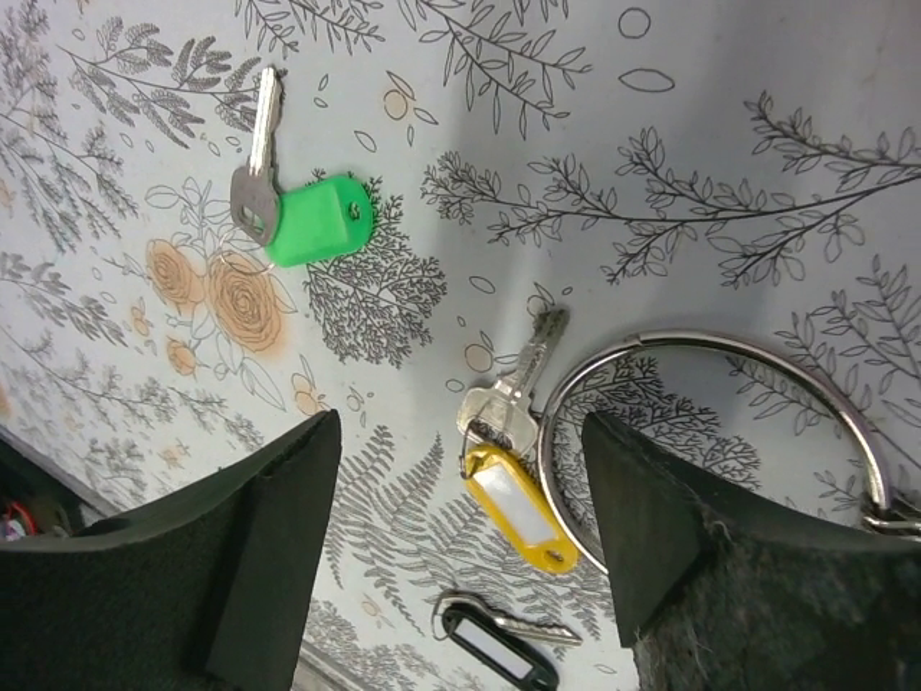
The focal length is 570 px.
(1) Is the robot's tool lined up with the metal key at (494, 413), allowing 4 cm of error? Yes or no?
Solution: yes
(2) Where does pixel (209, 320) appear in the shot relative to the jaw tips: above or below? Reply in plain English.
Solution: Pixel (209, 320) appears above the jaw tips in the shot.
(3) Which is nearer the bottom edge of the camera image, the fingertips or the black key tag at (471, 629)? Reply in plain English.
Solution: The black key tag at (471, 629) is closer to the bottom edge than the fingertips.
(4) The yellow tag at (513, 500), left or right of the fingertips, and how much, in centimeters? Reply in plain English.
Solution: Centering the tool tip on the yellow tag at (513, 500) calls for a sideways translation of 1.5 cm to the right.
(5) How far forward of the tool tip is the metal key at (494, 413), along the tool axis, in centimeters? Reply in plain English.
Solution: The axial distance from the jaws to the metal key at (494, 413) is 1.2 cm.
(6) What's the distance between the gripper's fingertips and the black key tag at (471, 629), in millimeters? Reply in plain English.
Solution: Distance from the claw tips to the black key tag at (471, 629) is estimated at 103 mm.
